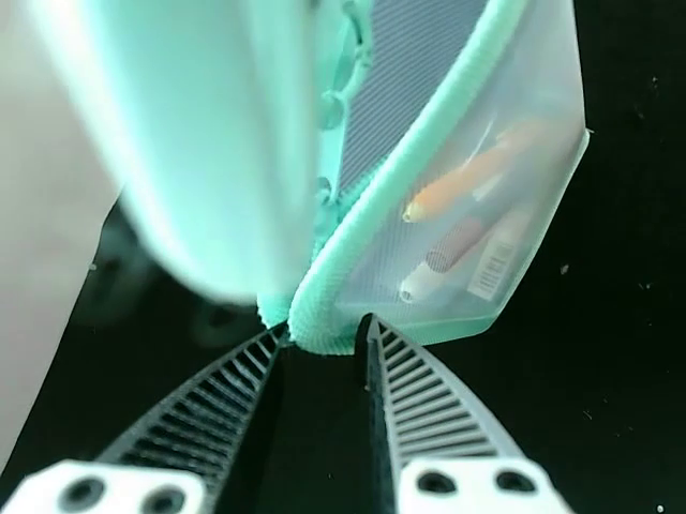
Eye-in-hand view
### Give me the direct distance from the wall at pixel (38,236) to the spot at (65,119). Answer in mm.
Roughly 106 mm.

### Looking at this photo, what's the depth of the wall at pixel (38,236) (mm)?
Roughly 417 mm.

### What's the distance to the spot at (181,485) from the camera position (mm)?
Roughly 73 mm.

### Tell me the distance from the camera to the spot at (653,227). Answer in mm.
Roughly 257 mm.

